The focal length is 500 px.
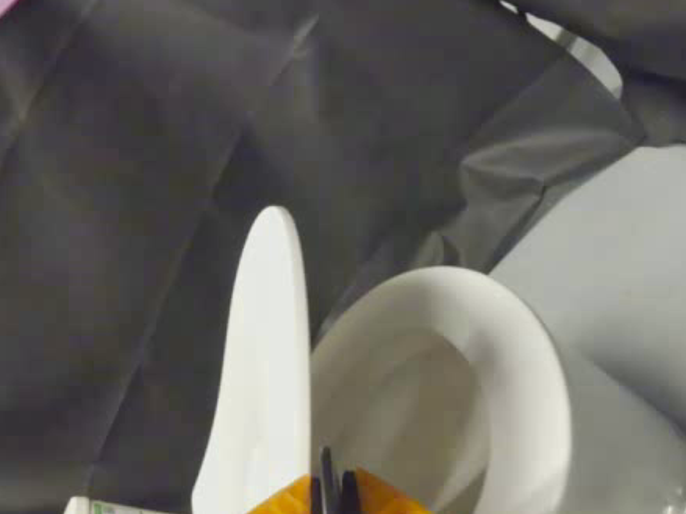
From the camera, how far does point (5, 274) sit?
30.64 inches

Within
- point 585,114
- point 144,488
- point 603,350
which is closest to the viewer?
point 603,350

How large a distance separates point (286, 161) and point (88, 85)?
0.418 meters

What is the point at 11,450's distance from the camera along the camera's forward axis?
34.21 inches

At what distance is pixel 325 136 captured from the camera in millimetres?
957

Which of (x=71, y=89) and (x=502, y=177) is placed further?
(x=502, y=177)

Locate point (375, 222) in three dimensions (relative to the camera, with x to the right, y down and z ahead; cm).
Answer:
(7.0, -8.5, 107.9)

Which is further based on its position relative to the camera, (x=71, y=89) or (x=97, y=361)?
(x=97, y=361)

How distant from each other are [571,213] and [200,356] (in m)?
0.846

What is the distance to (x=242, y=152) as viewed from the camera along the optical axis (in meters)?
0.931

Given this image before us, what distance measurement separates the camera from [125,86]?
78.2cm

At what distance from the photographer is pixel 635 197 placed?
0.798 metres

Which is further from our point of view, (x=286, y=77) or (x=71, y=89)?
(x=286, y=77)

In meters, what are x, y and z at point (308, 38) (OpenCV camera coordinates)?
(-0.060, -0.458, 0.836)

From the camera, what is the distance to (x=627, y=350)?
26.14 inches

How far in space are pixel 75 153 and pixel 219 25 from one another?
36.3 cm

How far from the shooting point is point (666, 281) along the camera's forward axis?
2.149 ft

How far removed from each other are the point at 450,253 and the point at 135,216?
697 millimetres

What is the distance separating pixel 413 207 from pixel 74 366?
0.813 m

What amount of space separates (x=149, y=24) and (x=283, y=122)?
0.337 metres

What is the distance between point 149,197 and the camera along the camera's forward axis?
87.1 centimetres

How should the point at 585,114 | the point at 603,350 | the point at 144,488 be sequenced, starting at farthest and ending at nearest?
the point at 144,488, the point at 585,114, the point at 603,350

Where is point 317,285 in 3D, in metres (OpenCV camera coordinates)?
(-0.054, 0.070, 1.091)
